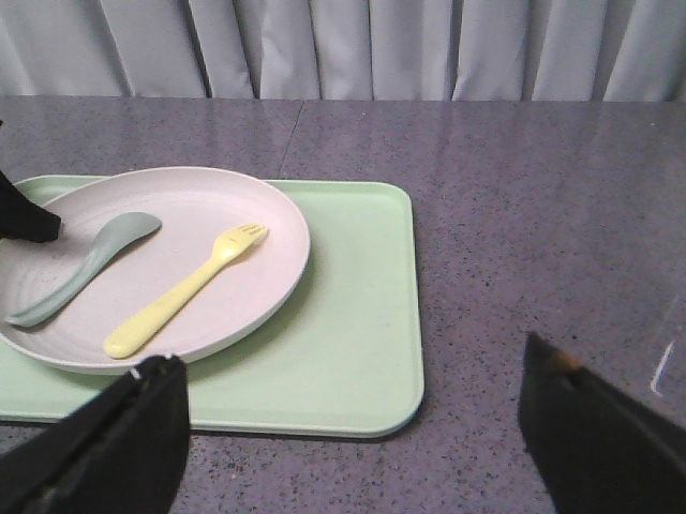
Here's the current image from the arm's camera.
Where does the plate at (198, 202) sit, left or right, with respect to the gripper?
left

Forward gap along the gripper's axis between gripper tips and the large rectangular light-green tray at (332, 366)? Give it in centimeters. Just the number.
18.7

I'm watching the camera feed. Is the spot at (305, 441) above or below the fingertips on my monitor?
Below

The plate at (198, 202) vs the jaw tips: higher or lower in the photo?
Higher

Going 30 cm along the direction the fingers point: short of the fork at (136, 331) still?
No

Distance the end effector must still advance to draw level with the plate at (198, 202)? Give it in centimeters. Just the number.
35.4

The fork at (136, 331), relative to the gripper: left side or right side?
left

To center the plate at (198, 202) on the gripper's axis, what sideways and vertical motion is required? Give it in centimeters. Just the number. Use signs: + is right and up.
(-13.1, -5.9)

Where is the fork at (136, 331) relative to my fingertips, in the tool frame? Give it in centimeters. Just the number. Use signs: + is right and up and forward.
(-14.1, -10.9, 21.5)

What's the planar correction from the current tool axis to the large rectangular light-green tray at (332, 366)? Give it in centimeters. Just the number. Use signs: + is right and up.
(-0.9, -11.8)

